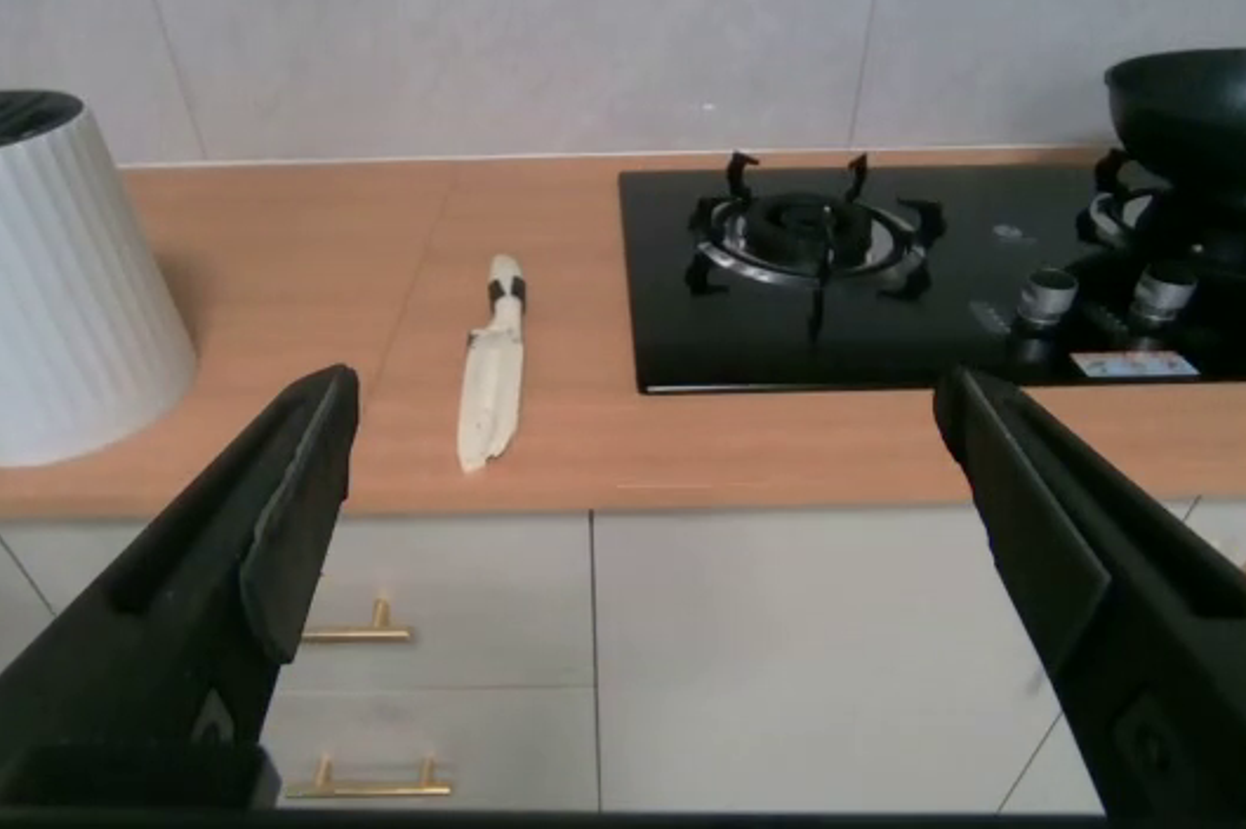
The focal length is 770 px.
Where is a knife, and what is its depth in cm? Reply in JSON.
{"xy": [491, 387], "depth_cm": 53.9}
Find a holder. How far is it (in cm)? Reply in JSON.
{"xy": [17, 279], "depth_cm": 43.4}
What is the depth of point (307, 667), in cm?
61.6
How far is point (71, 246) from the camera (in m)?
0.454
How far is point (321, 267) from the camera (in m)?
0.713
